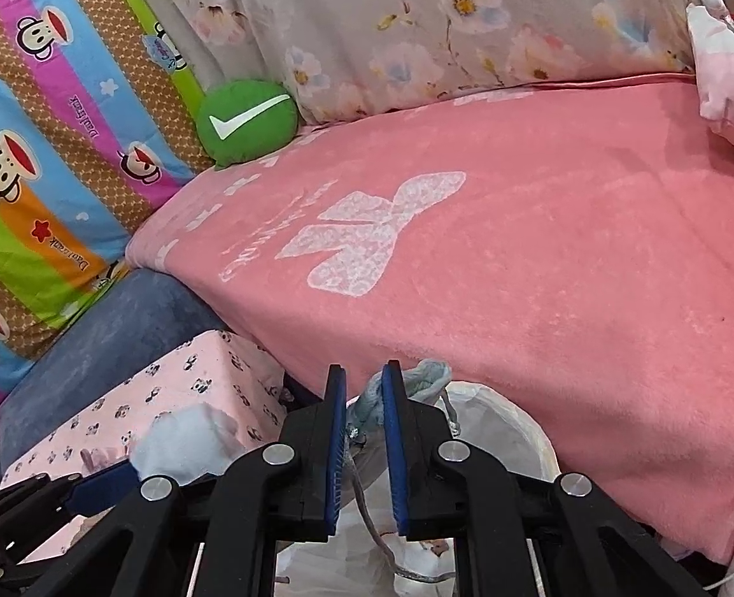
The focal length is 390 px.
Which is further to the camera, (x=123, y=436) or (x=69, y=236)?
(x=69, y=236)

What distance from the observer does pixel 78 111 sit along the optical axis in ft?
2.721

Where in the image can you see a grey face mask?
(424, 374)

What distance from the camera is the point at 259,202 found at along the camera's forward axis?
81.9 cm

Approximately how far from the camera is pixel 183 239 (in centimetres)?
85.6

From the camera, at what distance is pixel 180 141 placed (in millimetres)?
1145

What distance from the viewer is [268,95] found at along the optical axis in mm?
1155

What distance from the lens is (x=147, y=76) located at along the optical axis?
3.221 feet

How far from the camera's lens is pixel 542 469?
0.244 m

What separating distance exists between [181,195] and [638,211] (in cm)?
121.5

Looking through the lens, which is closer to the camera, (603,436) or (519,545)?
(519,545)

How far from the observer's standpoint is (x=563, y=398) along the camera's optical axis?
0.269 meters

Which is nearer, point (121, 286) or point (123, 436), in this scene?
point (123, 436)

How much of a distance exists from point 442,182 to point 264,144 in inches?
32.57

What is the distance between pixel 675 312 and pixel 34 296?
4.399 ft

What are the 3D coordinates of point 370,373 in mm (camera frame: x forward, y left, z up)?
(437, -4, -84)

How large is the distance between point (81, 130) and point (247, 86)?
57.6 centimetres

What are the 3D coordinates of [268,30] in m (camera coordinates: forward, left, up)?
(0.950, 0.290, 0.790)
